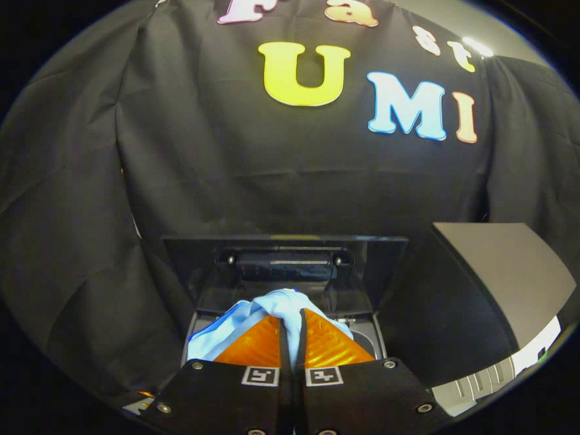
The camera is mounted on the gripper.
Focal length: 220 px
(1) When you look at this picture and think about how far things are from the camera, which would you say is nearer, the black cloth wall seen at [293, 172] or the raised lid seen at [285, 264]?
Solution: the raised lid
(2) how far away is the spot at [225, 209] from the camera in this shot
No need to be exact.
Solution: approx. 73 cm
(3) Depth to the spot at [157, 347], please. No need to be exact.
Solution: approx. 63 cm
